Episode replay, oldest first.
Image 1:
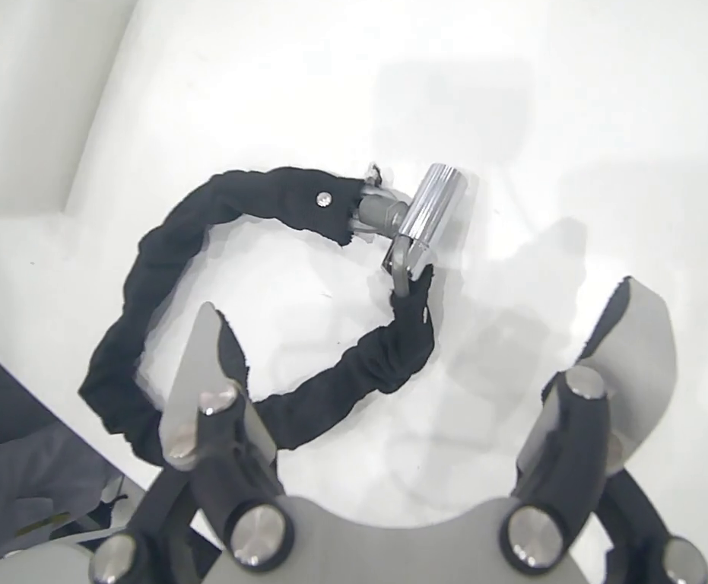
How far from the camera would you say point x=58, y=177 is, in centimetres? approx. 25.2 centimetres
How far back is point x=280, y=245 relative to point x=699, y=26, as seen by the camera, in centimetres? approx. 9.5 centimetres
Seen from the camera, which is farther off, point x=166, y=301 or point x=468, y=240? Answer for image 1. point x=166, y=301
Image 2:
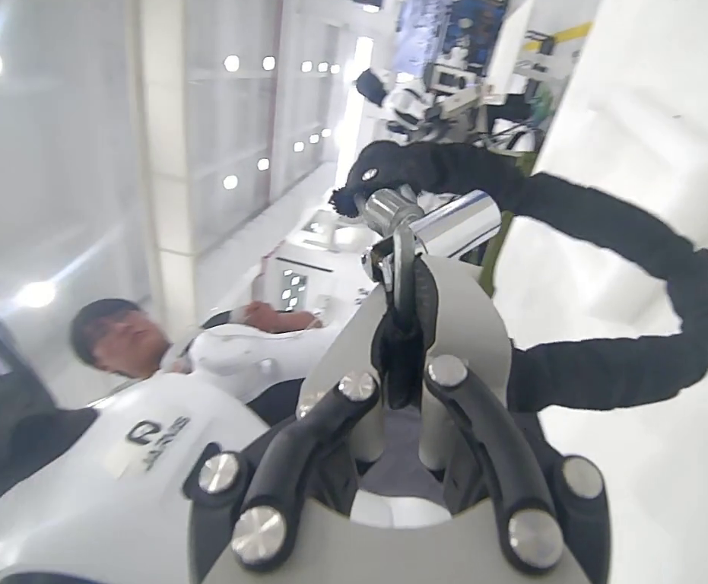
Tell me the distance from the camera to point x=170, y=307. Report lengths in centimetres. approx. 497.8 centimetres
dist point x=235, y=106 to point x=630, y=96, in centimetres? approx. 552.2 centimetres
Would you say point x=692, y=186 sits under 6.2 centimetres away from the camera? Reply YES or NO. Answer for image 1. NO
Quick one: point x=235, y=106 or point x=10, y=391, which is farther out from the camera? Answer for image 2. point x=235, y=106
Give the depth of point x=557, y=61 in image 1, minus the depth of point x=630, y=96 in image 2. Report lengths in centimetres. -24.6 centimetres
